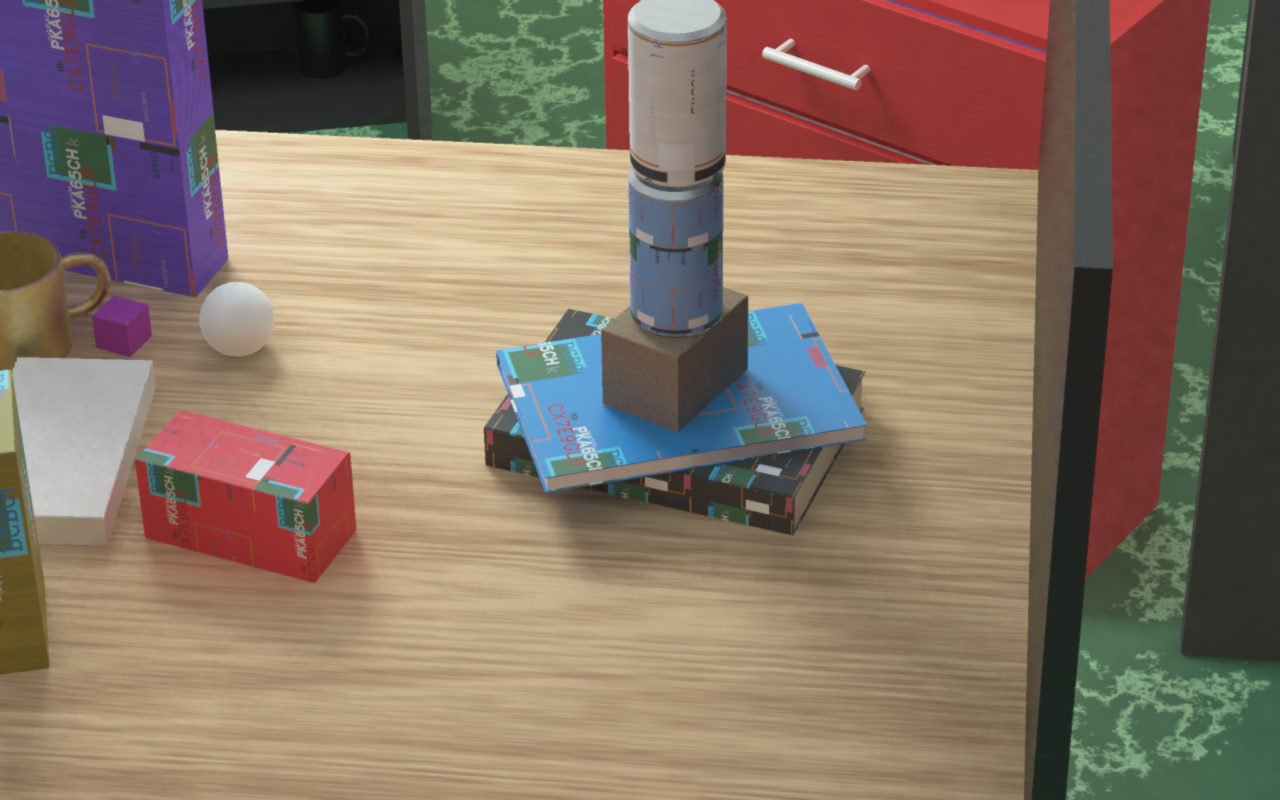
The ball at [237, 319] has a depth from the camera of 243 centimetres.
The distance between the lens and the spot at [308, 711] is 214 centimetres.
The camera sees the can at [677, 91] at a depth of 217 centimetres.
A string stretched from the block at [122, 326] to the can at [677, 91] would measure 53 centimetres.
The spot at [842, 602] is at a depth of 223 centimetres.
